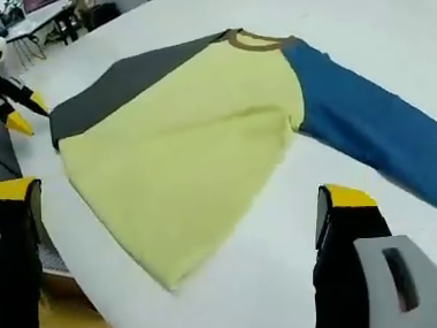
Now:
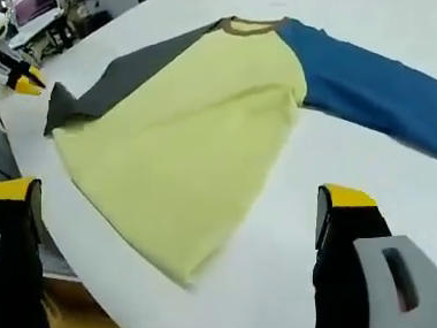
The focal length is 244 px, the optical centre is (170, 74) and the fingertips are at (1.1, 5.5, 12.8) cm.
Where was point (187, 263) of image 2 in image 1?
[175, 271]
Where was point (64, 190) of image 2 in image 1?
[63, 191]
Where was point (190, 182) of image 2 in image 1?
[183, 194]
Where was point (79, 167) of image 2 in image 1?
[78, 170]
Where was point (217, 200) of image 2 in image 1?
[208, 214]
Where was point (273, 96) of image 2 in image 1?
[270, 118]
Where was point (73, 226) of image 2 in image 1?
[69, 225]
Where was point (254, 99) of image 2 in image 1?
[252, 119]
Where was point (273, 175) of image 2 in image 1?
[263, 195]
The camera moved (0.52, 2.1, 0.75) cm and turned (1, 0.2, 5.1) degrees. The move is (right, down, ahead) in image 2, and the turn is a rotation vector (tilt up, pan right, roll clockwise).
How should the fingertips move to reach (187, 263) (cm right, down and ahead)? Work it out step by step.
Same point in image 1: (175, 271)
Lens distortion: too large to triangulate
Depth ≈ 14.0 cm
Right of the camera ≈ 1.2 cm
Down from the camera ≈ 14.0 cm
From the fingertips = (right, down, depth) - fingertips = (1.2, 14.0, 14.0) - (1.1, 5.5, 12.8) = (0.1, 8.5, 1.2) cm
Would the fingertips close on that exact spot? no
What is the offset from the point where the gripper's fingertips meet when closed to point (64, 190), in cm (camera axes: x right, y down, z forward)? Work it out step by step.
Same point in image 1: (63, 191)
Lens distortion: too large to triangulate
Depth ≈ 25.3 cm
Right of the camera ≈ -12.9 cm
Down from the camera ≈ 14.1 cm
From the fingertips = (right, down, depth) - fingertips = (-12.9, 14.1, 25.3) - (1.1, 5.5, 12.8) = (-14.0, 8.6, 12.5) cm
Would the fingertips close on that exact spot? no
